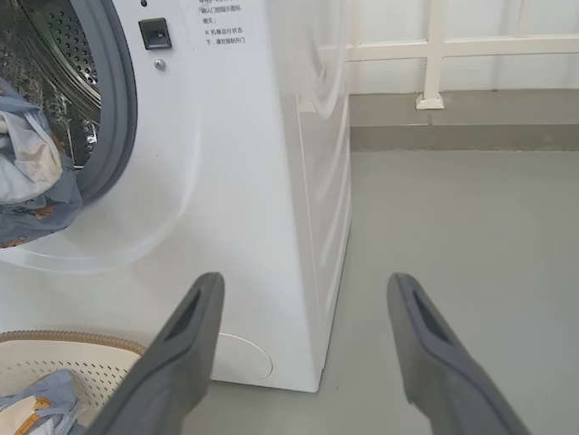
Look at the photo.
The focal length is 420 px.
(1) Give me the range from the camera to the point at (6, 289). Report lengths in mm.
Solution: 545
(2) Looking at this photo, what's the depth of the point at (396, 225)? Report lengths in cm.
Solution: 82.3
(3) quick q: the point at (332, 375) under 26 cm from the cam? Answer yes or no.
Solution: no
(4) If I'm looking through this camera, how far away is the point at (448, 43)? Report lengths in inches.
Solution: 39.0
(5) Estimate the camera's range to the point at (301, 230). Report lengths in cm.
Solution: 39.8
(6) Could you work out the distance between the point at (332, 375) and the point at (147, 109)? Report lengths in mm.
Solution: 425
